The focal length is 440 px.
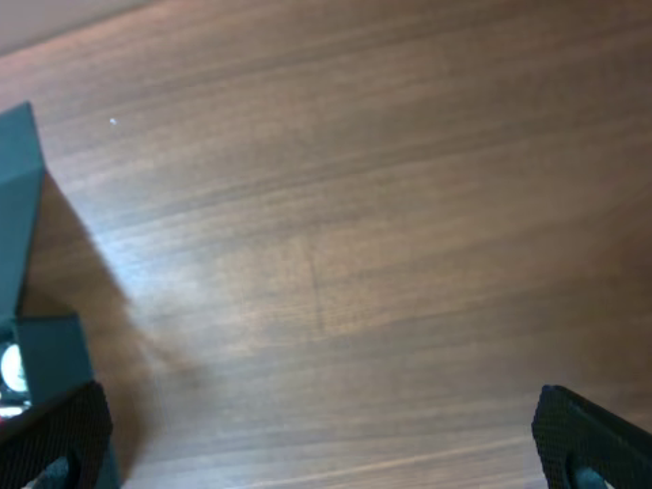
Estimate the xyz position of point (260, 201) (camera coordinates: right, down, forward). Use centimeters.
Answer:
(-6.4, -4.2, 43.1)

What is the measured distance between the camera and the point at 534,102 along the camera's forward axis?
40.4 centimetres

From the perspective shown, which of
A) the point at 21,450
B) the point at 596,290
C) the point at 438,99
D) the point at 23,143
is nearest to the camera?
the point at 21,450

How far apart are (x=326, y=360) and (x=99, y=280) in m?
0.24

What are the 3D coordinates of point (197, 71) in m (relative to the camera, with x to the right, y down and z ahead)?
(-0.133, -0.179, 0.453)

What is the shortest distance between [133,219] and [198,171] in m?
0.08

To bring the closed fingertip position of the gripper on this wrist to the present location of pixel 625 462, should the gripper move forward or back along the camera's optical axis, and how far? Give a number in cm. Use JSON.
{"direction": "back", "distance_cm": 2.6}

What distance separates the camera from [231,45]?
0.45 m

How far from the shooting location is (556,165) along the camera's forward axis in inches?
15.59

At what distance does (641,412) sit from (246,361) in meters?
0.34

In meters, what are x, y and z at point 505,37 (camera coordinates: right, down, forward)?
(0.170, -0.195, 0.413)

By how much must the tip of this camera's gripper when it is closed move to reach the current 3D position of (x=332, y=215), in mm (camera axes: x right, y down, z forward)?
(7, -62, 325)

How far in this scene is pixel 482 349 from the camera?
0.39 m

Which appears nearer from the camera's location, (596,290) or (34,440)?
(34,440)

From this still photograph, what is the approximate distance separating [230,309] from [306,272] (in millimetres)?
82

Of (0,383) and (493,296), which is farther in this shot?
(0,383)

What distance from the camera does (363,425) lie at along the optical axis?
0.40 m

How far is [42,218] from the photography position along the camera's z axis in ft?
1.52

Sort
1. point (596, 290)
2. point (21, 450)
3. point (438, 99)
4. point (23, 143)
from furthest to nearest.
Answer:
point (23, 143) → point (438, 99) → point (596, 290) → point (21, 450)

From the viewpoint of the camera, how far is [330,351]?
40.8cm

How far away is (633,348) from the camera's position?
0.37 meters

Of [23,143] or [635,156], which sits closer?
[635,156]

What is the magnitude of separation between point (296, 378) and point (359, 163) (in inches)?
8.28

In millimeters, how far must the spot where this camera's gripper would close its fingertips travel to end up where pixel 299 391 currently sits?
331

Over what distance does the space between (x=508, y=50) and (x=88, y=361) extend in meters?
0.51

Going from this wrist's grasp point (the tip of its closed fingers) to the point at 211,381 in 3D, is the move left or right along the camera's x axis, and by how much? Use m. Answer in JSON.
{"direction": "left", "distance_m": 0.109}

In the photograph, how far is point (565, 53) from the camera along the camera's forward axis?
1.326 ft
